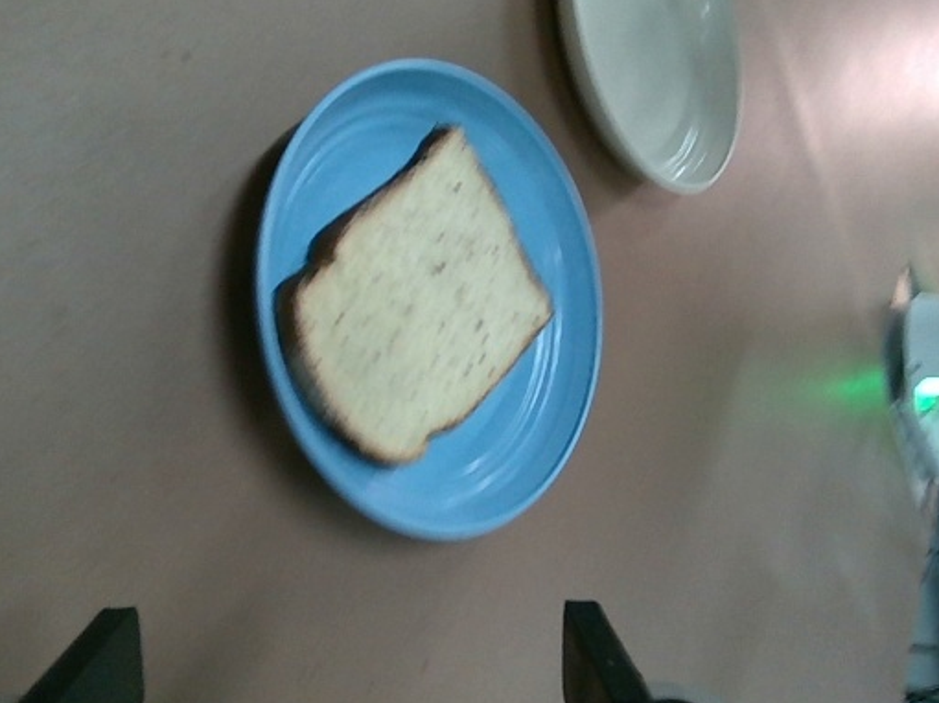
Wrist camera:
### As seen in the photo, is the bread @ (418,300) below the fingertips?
Nope.

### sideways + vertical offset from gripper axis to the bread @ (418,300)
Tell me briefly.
1.7cm to the right and 7.1cm up, then it's aligned.

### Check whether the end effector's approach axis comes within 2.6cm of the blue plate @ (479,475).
Nope.

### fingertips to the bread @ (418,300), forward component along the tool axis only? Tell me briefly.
The bread @ (418,300): 14.3cm.

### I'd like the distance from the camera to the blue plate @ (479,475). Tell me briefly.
I'd say 33.1cm.

